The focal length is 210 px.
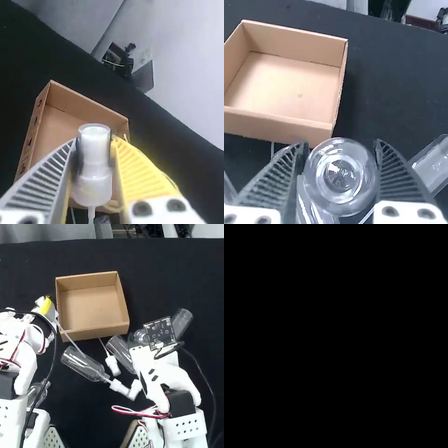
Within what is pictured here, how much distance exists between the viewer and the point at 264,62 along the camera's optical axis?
1.069 feet

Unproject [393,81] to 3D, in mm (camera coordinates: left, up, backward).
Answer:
(-89, 48, -329)

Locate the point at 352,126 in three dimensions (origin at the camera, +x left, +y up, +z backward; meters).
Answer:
(-0.022, -0.019, -0.279)

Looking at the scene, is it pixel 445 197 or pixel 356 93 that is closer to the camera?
pixel 445 197

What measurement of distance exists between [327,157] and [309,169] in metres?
0.011

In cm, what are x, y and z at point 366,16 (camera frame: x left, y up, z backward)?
(-6.1, 18.9, -41.8)

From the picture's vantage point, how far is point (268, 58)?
33.0 cm

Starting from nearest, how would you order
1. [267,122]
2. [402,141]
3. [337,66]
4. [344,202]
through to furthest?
[344,202] → [267,122] → [402,141] → [337,66]

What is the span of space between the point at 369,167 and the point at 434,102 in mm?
247

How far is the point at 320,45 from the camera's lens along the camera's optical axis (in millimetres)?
315

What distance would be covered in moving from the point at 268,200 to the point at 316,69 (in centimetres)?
26.3

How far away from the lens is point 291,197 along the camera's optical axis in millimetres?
92

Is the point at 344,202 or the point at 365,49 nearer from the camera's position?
the point at 344,202

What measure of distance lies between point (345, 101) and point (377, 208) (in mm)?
229

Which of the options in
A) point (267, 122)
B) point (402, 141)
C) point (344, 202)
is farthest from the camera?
point (402, 141)

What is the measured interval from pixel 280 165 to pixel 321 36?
241 millimetres

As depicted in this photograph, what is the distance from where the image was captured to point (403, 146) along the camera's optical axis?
0.269 m

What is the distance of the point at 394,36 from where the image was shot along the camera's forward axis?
15.37 inches

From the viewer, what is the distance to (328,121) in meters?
0.279

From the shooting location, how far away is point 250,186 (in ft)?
0.288

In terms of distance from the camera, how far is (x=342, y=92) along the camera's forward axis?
308mm

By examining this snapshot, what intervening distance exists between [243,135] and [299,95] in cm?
9.0

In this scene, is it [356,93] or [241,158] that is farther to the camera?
[356,93]
